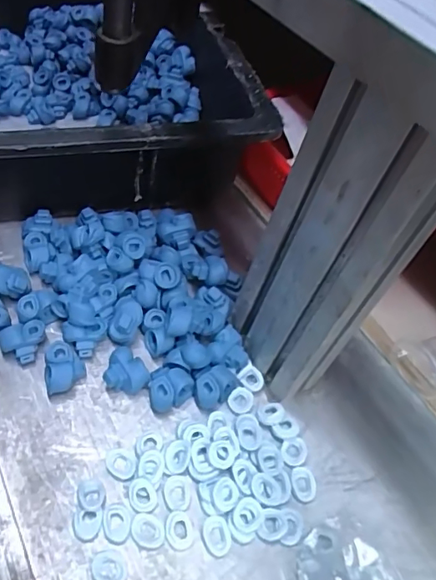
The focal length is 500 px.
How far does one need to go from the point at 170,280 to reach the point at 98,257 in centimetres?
5.4

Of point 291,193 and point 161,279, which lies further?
point 161,279

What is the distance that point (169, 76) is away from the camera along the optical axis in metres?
0.46

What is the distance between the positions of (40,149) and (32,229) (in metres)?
0.07

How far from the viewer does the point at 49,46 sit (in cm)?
46.3

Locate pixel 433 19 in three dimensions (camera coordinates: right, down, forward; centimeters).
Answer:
(6.0, -7.5, 13.8)

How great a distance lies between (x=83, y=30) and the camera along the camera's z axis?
0.48 m

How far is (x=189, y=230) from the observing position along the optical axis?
371mm

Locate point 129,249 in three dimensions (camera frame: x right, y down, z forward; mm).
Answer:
(-61, -28, 342)

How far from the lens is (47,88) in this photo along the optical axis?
0.45m

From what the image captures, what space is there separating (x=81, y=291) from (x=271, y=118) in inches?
6.99

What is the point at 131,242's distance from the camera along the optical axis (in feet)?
1.12

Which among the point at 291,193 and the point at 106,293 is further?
the point at 106,293

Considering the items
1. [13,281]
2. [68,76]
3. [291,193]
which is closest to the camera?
[291,193]

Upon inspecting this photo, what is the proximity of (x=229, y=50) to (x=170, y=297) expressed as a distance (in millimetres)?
220

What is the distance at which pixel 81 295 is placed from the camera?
314 mm

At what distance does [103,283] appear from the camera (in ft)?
1.13

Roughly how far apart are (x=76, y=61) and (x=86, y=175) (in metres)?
0.19

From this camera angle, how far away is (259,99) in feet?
1.20

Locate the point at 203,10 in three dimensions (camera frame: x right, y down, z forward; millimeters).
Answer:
(-12, -257, 431)

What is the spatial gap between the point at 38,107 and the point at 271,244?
11.41 inches

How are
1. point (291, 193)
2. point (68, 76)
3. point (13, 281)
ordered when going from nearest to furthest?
point (291, 193), point (13, 281), point (68, 76)
